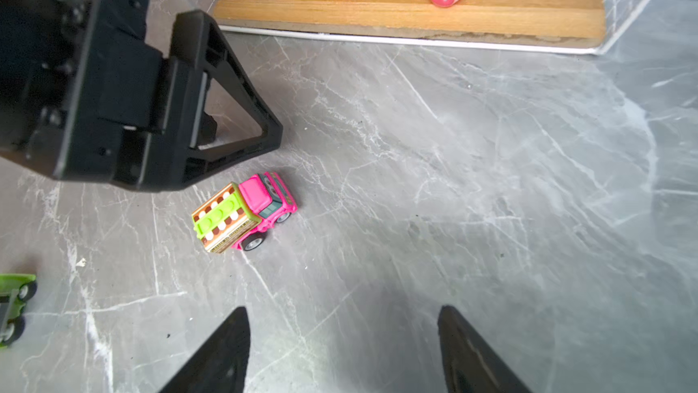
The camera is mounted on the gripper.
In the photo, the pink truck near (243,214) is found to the left of the gripper.
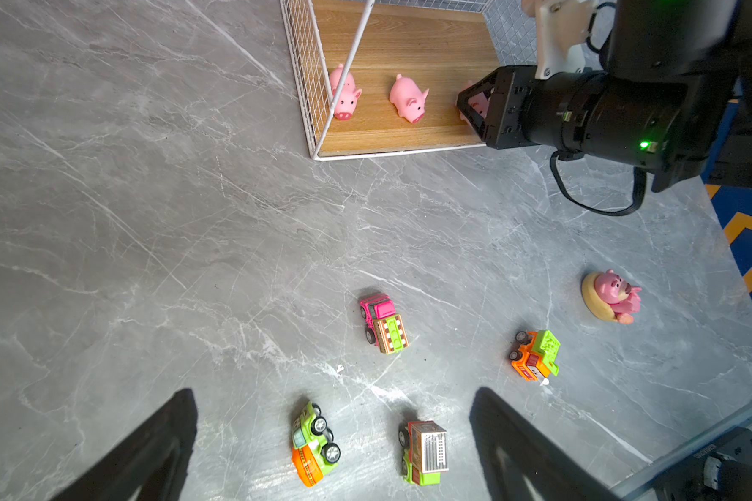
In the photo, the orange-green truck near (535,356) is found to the right of the gripper.
